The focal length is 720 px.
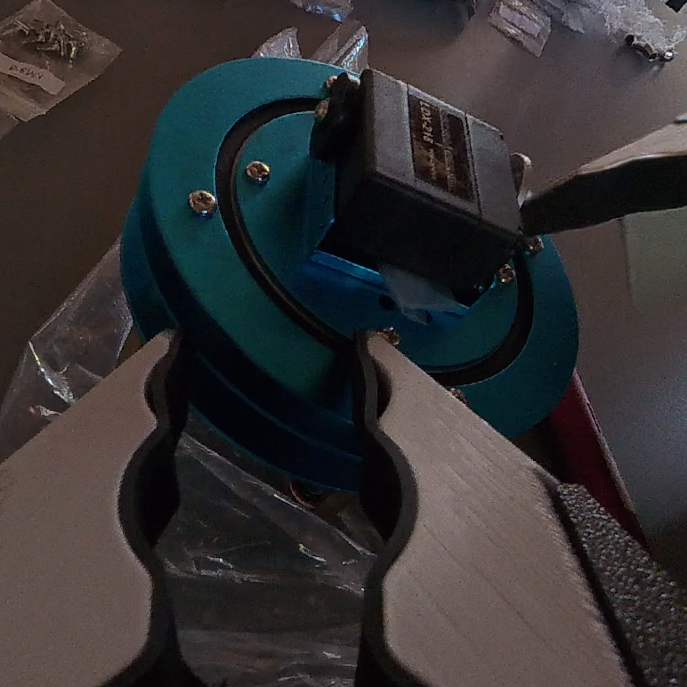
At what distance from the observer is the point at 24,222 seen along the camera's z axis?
0.733 ft

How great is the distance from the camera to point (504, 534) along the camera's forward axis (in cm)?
8.6

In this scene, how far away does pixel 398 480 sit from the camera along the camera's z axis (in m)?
0.098

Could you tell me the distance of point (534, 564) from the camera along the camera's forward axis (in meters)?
0.082

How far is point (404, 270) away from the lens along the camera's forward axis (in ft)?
0.549

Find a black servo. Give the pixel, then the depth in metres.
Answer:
(420, 171), 0.157 metres

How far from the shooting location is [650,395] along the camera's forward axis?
0.336m

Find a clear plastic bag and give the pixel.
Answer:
(258, 550)

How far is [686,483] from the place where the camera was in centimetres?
31.3
